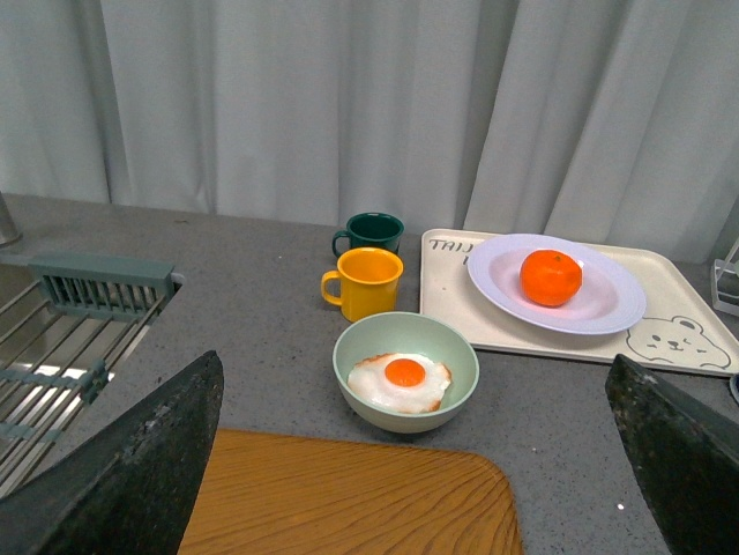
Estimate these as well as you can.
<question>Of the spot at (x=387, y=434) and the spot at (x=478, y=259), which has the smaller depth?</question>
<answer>The spot at (x=387, y=434)</answer>
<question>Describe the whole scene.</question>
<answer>A dark grey tabletop stands in front of a pale grey curtain, holding two mugs, a bowl with a fried egg in it, and a tray carrying a plate with a round orange fruit. A metal rack is on the left and a brown wood-grain board is at the front. Two dark gripper fingers reach in from the lower left and right.</answer>
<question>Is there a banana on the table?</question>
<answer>No, there isn't.</answer>
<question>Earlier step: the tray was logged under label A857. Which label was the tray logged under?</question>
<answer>A857</answer>
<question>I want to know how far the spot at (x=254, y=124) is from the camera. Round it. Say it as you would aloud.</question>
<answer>Sixty-nine centimetres</answer>
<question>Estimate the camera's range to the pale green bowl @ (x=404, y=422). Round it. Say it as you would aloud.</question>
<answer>Thirty-eight centimetres</answer>
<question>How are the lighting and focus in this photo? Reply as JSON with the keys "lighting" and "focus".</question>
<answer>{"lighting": "even and soft", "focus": "mostly sharp"}</answer>
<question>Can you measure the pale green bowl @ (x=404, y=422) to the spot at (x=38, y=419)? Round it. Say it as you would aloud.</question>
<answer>Thirty-eight centimetres</answer>
